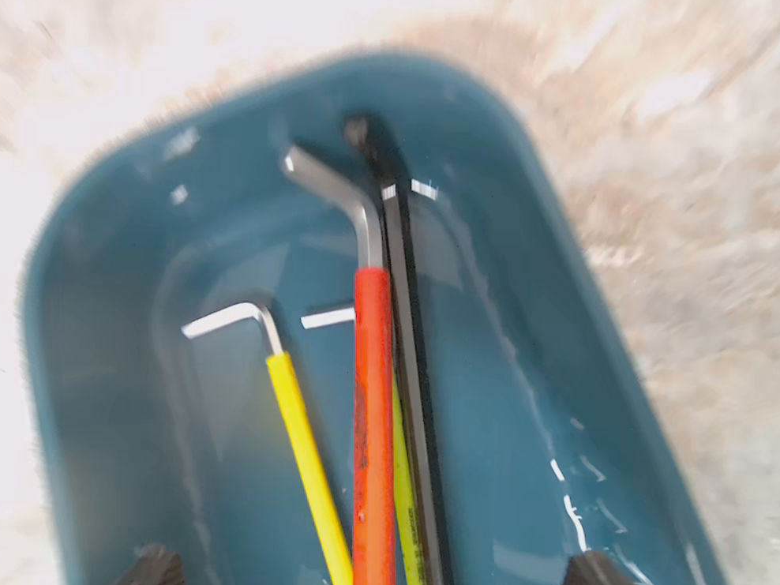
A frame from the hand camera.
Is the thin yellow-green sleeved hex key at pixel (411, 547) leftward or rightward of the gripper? Right.
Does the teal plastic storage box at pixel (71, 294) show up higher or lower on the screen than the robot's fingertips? Higher.
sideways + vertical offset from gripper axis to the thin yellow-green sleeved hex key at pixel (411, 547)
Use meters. Right by 0.013 m, then down by 0.086 m.
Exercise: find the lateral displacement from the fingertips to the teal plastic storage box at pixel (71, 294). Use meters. Left by 0.101 m.
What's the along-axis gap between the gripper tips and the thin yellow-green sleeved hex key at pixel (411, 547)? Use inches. 2.7 in.
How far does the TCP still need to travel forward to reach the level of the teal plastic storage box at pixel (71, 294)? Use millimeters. 89 mm.
